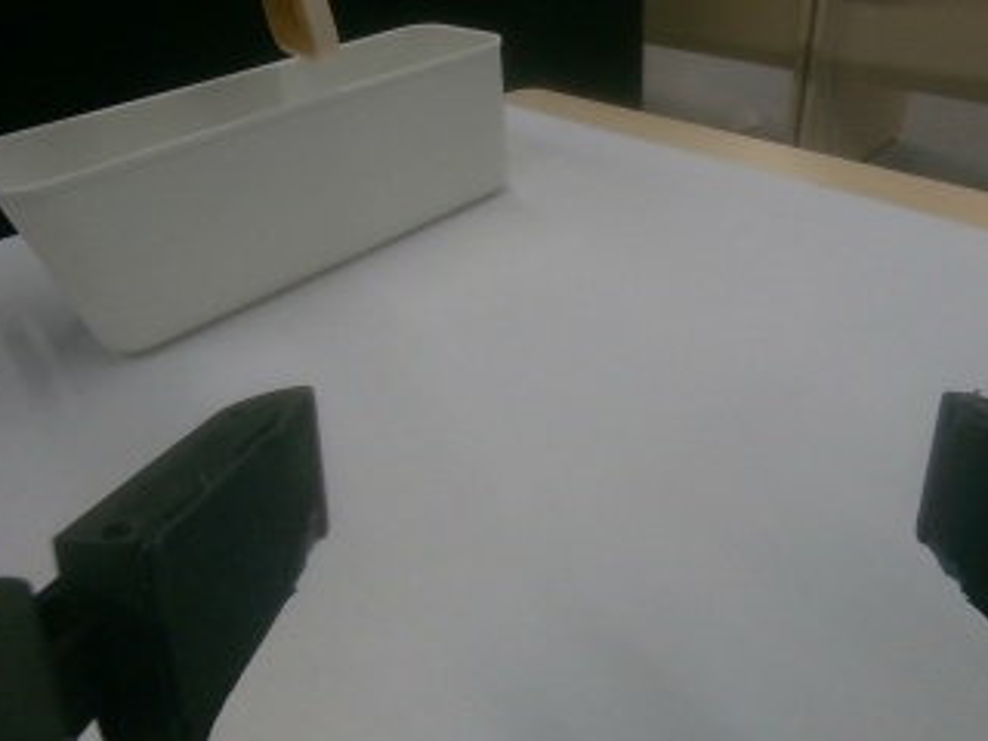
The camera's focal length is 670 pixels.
Query: How far is the white bin from where the picture was taken (cm)?
Result: About 31.9 cm.
Query: Length of the white bin (longest side) (cm)?
Result: About 25.6 cm.
